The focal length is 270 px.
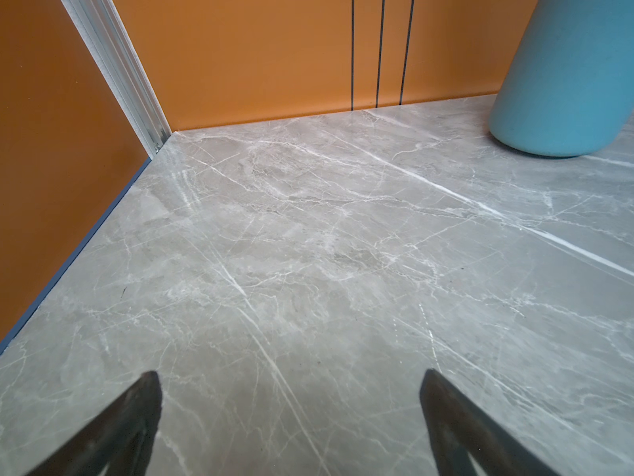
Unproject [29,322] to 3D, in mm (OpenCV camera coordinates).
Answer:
(-240, 66, 200)

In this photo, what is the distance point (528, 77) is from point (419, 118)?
0.115m

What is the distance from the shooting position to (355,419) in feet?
0.481

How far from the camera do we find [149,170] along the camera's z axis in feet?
1.122

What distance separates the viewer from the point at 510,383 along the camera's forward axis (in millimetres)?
155

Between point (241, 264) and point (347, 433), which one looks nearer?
point (347, 433)

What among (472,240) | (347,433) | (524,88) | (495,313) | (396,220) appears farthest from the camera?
(524,88)

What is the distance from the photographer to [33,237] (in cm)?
25.9

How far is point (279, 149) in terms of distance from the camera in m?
0.338

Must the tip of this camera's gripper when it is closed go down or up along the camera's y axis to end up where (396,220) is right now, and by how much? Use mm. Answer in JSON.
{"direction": "up", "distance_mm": 64}

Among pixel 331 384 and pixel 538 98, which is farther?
pixel 538 98

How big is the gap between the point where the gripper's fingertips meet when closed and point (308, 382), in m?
0.073

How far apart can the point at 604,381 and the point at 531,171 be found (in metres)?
0.179

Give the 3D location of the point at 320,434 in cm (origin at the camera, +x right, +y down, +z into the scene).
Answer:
(0.1, 9.7, 14.3)

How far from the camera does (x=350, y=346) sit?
0.172 meters

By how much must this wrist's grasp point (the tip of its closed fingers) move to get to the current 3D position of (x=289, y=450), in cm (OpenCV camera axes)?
(-0.5, 5.4, 4.5)

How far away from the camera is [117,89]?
0.372m

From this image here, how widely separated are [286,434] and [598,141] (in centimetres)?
34.1

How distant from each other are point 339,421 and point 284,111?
41.1 cm

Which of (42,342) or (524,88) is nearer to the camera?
(42,342)

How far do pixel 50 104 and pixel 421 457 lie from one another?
459 millimetres

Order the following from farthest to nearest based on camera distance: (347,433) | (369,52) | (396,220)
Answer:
(369,52)
(396,220)
(347,433)

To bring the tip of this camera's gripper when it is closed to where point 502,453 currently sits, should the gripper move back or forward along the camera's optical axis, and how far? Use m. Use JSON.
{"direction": "back", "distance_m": 0.026}

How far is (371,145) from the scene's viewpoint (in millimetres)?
323

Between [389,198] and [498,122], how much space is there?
14.3cm

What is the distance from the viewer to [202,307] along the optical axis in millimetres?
198

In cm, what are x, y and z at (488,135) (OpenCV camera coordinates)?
(18.7, -10.6, 31.2)
